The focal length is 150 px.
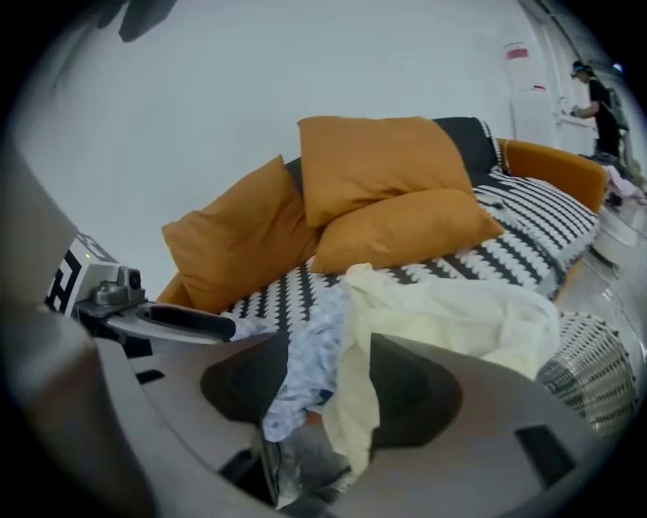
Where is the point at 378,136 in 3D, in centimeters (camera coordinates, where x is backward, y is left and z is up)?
(-32.2, -13.9, 32.1)

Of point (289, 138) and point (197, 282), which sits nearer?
point (197, 282)

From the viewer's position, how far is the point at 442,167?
0.296m

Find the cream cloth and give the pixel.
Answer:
[455,315]

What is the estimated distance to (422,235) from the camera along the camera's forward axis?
9.39 inches

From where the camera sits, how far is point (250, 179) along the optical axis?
41.3 centimetres

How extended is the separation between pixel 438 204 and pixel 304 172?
1.021 feet

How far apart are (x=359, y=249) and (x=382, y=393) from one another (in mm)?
239

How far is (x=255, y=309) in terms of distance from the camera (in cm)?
37.8

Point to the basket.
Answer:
(590, 373)

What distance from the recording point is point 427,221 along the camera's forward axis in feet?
0.761

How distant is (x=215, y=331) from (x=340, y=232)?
0.881ft

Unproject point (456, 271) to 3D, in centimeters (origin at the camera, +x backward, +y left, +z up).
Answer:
(-23.2, -24.4, -2.3)

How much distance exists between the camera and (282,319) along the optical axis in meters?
0.312

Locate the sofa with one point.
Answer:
(467, 142)

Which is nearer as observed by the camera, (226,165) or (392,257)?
(392,257)

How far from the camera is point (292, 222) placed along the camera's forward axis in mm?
445

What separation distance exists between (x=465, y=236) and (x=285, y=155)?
0.624 metres

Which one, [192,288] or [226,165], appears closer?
[192,288]

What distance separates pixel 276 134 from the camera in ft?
1.544
